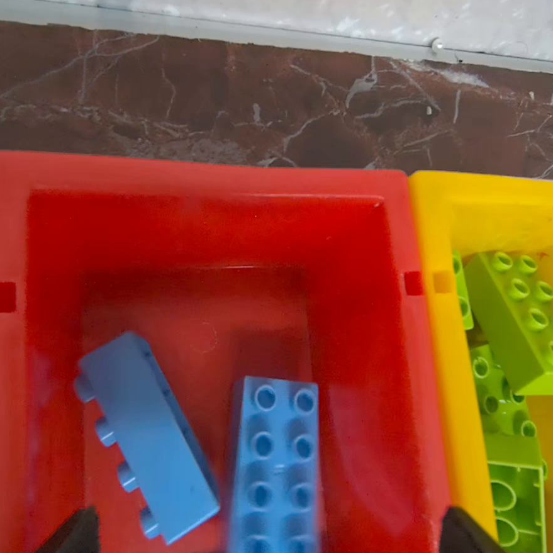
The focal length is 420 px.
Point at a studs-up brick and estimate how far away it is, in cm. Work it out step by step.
Pixel: (276, 472)
Endpoints: (234, 476), (318, 476)
Apparent size = 318 - 234 = 84 px
True size ≈ 3.1 cm
Distance from the camera = focal length * true size / apparent size = 420 * 3.1 / 84 = 15.5 cm
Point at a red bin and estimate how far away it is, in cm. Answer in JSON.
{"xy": [189, 178], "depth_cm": 11.6}
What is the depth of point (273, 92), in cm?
21.7
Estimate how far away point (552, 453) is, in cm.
21.2
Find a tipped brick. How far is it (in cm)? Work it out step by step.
Pixel: (150, 435)
Endpoints: (103, 345), (192, 530)
Apparent size = sqrt((192 - 103)^2 + (530 - 345)^2) = 205 px
True size ≈ 6.5 cm
Distance from the camera = focal length * true size / apparent size = 420 * 6.5 / 205 = 13.3 cm
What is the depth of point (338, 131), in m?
0.22
